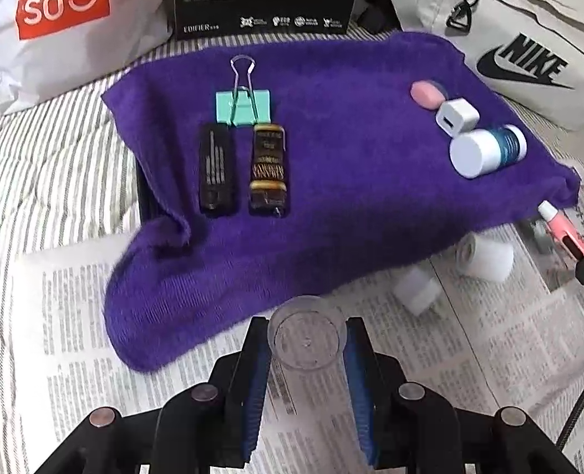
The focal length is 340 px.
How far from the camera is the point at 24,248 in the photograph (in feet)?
0.60

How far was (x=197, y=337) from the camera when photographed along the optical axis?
0.17 metres

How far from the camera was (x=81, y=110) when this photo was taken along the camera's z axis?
25.9 centimetres

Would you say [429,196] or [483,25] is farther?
[483,25]

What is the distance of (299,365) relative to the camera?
0.12 metres

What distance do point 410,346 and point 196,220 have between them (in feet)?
0.48

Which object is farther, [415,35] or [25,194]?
[415,35]

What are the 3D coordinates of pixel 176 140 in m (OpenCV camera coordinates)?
(-0.086, -0.071, 0.235)

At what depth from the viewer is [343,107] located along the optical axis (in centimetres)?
27.8

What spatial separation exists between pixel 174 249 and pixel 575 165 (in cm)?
41.5

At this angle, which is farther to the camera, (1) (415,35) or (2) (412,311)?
(1) (415,35)

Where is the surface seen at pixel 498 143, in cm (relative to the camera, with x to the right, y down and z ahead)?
(16.7, -7.6, 23.2)

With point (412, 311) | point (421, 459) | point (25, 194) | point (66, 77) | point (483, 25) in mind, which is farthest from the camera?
point (483, 25)

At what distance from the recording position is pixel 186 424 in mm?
63

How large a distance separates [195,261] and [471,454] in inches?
6.17

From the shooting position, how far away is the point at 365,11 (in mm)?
390

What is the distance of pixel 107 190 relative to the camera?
0.710ft

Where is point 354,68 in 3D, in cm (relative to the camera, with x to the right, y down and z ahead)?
(6.0, -16.6, 30.2)

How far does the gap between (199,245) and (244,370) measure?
116mm

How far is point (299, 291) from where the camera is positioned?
182mm

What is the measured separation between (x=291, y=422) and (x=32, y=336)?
0.16 m

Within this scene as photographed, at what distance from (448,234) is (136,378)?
199 mm

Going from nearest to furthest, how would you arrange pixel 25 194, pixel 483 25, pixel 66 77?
pixel 25 194
pixel 66 77
pixel 483 25
